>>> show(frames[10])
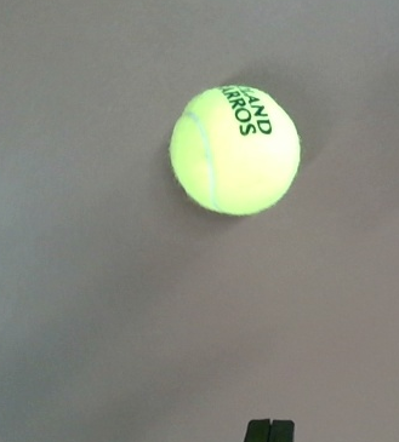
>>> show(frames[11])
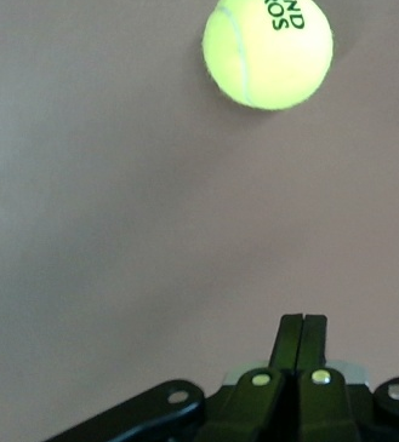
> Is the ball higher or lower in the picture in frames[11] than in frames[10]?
higher
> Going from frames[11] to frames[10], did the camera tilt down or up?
up
